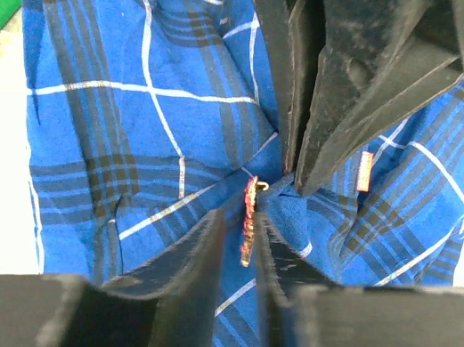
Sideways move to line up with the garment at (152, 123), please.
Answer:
Left 4.8 cm
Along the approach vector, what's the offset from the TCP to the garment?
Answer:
Approx. 6.0 cm
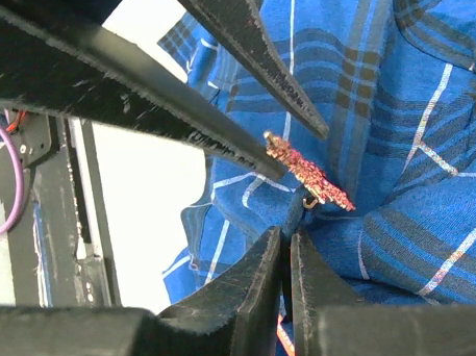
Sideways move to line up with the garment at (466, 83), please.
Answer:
Right 8.3 cm
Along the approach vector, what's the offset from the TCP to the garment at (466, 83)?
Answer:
Approx. 8.0 cm
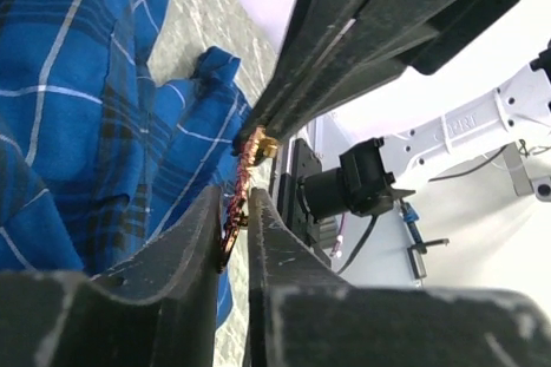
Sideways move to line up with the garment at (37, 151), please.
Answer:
Left 9.8 cm
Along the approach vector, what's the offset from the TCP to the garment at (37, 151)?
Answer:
Approx. 5.2 cm
